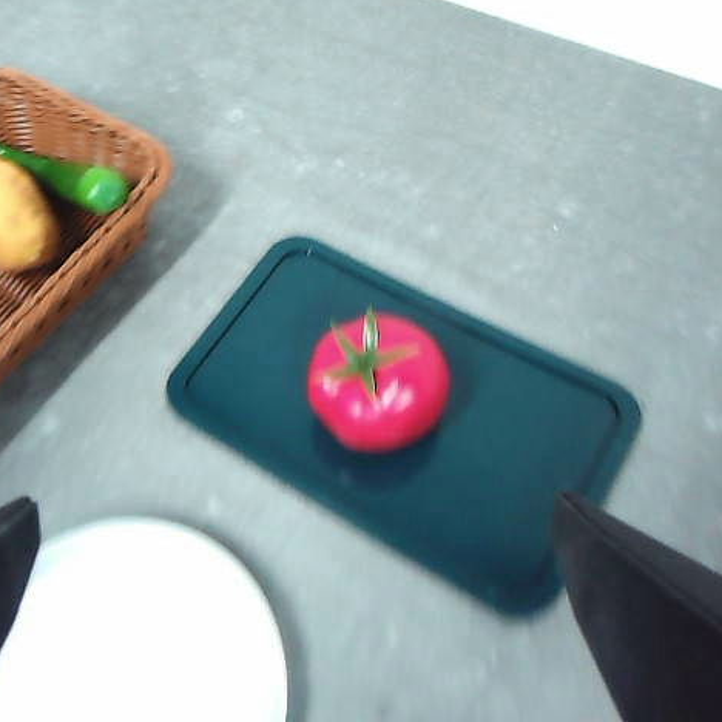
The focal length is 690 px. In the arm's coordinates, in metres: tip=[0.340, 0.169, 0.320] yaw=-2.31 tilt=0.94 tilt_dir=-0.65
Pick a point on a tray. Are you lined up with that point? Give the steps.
Tray: at (514, 491)
Where the gripper would land if lowered vertically: (359, 700)
Gap right in the picture ≈ 0.096 m
Gap up in the picture ≈ 0.109 m
Picture right, in the arm's axes = (cos(yaw), sin(yaw)) = (cos(-2.31), sin(-2.31)) = (-0.674, -0.739)
Picture up, in the arm's axes = (-sin(yaw), cos(yaw)) = (0.739, -0.674)
Move = gap right × picture right + gap up × picture up = 0.096 × (-0.674, -0.739) + 0.109 × (0.739, -0.674) = (0.016, -0.144) m
Target = tip + move = (0.340, 0.169) + (0.016, -0.144) = (0.356, 0.025) m
Length of the move = √(0.016² + (-0.144)²) = 0.145 m
Lined up (within 0.02 m)? 0.145 ≥ 0.02, so no
